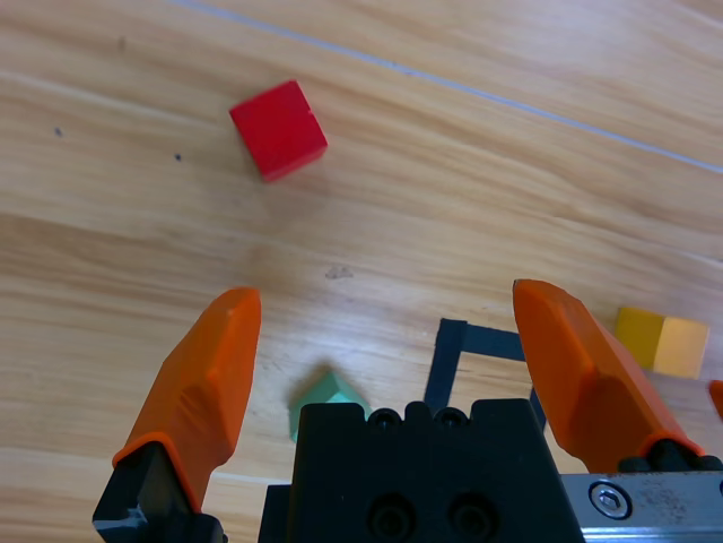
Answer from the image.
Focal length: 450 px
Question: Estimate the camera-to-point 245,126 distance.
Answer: 23.6 cm

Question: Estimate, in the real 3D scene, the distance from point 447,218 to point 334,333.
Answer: 10.9 cm

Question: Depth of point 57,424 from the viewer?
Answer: 27.0 cm

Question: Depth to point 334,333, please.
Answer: 29.7 cm

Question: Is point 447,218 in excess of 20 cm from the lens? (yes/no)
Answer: yes

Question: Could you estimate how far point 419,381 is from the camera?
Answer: 31.2 cm

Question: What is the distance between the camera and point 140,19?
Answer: 25.7 cm

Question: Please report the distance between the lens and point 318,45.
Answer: 27.7 cm

